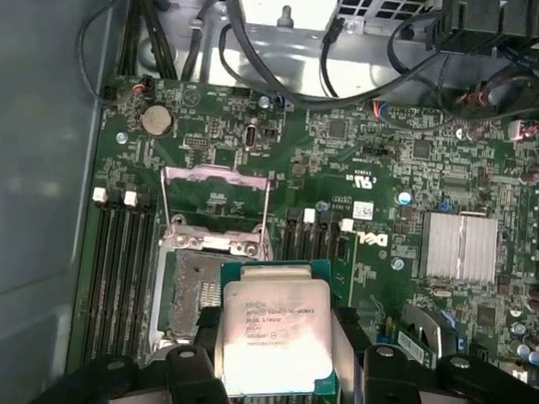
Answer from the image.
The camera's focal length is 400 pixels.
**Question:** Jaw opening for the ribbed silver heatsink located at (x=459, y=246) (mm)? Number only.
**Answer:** 47

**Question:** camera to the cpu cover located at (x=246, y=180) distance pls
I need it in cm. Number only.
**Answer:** 26.4

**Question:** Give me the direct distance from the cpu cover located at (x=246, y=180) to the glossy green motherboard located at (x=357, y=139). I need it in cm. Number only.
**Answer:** 8.1

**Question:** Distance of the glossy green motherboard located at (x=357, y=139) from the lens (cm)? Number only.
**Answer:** 26.9

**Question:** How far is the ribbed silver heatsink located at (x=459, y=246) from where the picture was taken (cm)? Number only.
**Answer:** 25.2

